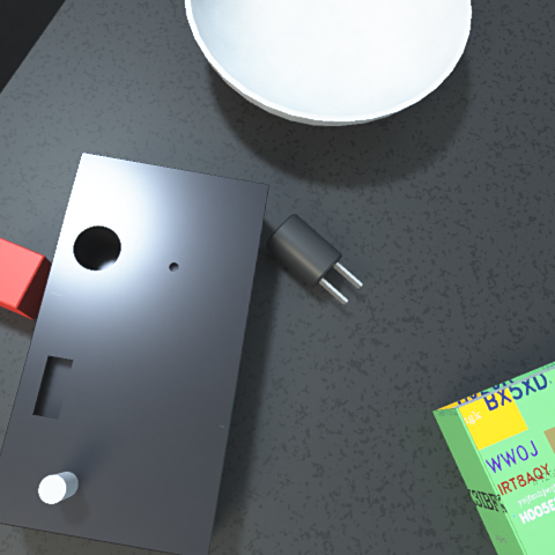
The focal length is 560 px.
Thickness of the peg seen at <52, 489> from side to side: 0.4 in
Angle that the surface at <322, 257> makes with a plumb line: 90°
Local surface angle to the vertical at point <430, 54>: 38°
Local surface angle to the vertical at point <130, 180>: 90°
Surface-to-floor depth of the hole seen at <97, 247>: 1.1 in
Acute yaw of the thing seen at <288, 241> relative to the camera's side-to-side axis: 42°
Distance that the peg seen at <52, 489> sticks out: 0.9 in
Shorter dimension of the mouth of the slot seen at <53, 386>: 0.5 in
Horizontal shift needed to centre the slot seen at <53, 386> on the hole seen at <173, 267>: 3.1 in
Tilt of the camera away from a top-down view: 17°
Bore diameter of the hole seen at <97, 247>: 0.9 in
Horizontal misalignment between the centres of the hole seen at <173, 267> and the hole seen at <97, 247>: 1.6 in
